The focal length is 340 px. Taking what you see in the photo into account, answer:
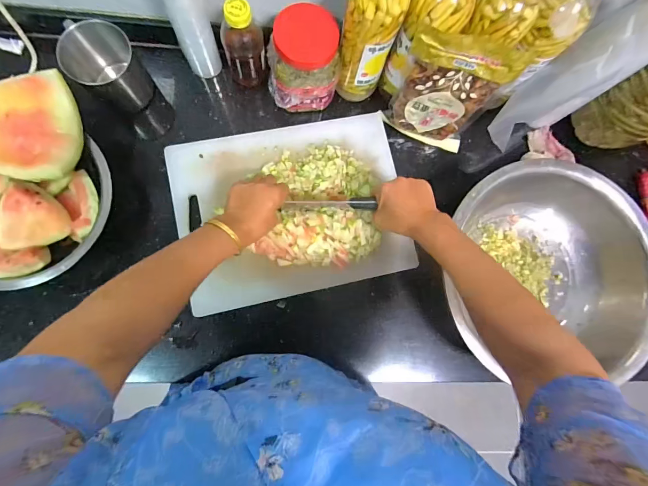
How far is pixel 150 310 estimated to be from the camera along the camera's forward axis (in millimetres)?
316

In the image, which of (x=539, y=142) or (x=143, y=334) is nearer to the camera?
(x=143, y=334)

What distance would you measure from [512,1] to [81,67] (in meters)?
0.65

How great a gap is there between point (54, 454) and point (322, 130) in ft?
1.79

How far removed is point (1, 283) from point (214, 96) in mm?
491

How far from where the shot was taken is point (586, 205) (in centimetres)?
58.6

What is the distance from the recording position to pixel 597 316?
595mm

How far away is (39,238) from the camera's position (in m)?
0.50

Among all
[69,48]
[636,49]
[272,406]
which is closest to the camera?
[272,406]

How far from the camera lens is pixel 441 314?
0.58m

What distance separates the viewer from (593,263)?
23.79 inches

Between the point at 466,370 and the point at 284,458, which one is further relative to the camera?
the point at 466,370

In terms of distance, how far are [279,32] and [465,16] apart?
0.26 meters

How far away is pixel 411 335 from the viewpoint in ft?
1.96

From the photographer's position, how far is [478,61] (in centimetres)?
48.2

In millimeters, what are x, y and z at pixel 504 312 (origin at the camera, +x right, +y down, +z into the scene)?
(183, 70, 340)

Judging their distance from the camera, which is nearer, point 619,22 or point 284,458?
point 284,458

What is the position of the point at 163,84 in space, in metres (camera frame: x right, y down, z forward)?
(-0.306, -0.302, 0.639)

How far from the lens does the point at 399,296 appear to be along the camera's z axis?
0.60 m

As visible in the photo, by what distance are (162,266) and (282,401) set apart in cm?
20.6

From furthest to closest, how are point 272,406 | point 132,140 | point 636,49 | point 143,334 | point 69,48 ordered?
point 132,140, point 69,48, point 636,49, point 143,334, point 272,406

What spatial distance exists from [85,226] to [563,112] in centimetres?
84.9

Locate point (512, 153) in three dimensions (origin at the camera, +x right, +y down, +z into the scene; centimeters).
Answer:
(40.3, -19.2, 71.9)
